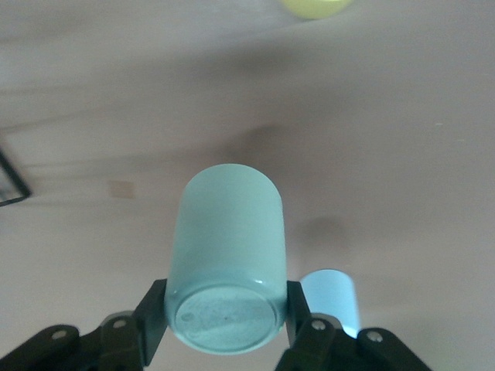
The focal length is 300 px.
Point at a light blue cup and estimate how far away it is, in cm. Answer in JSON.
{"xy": [226, 295], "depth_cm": 12.7}
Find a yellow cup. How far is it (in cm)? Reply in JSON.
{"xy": [308, 13], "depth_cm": 26.0}
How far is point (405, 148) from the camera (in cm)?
31.6
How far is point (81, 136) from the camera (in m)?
0.324
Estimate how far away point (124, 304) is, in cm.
45.5
